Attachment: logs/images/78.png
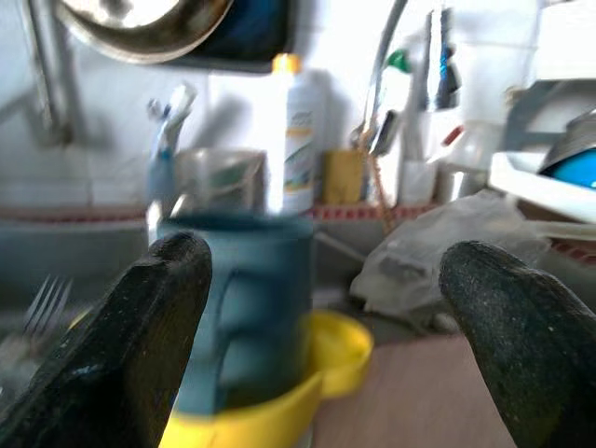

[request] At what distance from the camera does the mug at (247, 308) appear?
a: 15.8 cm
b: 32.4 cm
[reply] a
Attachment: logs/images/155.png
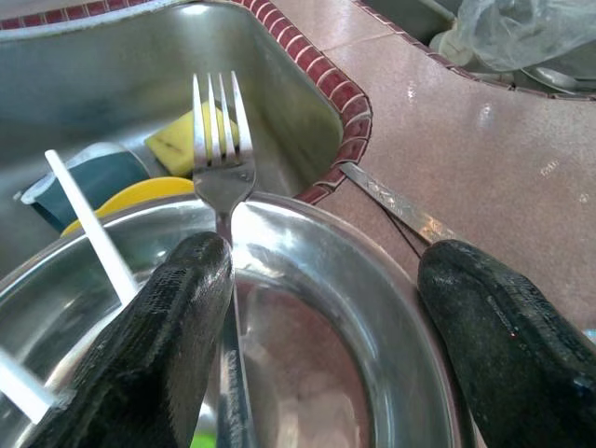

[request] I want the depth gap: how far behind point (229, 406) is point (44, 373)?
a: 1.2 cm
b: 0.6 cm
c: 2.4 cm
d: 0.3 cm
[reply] c
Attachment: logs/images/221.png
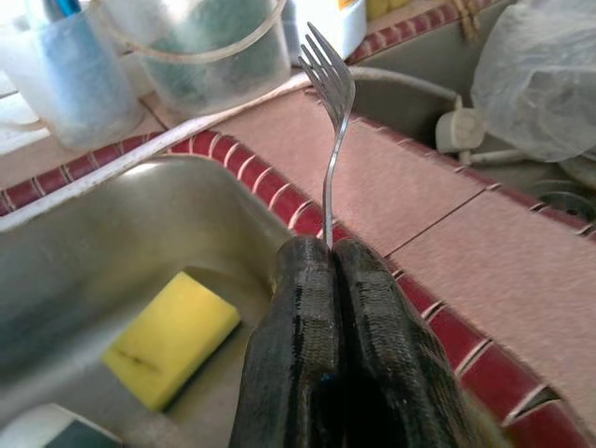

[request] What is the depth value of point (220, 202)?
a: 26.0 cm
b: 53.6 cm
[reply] a
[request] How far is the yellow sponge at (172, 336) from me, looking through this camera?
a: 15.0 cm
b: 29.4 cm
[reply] b
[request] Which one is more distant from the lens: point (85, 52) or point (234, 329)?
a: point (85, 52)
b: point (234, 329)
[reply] b
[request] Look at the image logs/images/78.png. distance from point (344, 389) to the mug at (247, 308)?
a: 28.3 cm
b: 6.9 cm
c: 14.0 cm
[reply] b
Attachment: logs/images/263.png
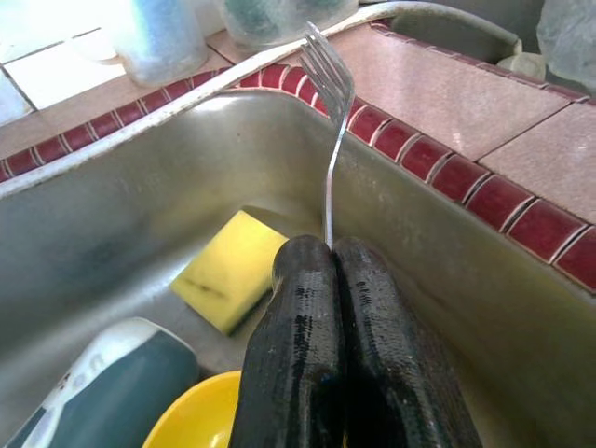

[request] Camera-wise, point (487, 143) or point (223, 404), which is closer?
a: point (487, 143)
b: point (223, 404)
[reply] a
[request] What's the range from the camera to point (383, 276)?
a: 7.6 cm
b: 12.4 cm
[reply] a
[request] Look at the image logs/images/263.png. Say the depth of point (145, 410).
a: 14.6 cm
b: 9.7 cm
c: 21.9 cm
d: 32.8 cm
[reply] c
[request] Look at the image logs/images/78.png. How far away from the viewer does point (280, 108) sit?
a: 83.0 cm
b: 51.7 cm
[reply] b
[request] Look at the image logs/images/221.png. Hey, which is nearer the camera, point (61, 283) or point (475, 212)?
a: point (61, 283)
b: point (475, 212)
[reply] b
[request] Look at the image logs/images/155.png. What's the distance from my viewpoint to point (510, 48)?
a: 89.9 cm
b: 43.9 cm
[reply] b
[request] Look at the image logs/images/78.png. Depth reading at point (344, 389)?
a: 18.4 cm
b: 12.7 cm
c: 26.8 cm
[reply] a
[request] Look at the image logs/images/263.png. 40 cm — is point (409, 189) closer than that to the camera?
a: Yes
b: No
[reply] a
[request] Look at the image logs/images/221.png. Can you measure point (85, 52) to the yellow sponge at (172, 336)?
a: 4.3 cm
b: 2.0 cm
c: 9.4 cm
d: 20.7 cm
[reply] d
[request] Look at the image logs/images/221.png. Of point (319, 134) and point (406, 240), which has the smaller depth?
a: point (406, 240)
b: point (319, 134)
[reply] a
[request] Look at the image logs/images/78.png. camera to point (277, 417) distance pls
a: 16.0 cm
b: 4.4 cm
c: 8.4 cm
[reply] a
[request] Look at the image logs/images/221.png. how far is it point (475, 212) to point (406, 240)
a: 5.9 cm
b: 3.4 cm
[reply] b
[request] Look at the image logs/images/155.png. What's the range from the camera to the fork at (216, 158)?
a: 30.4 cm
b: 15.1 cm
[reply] b
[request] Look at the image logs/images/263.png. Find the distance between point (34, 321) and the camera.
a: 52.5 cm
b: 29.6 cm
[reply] b
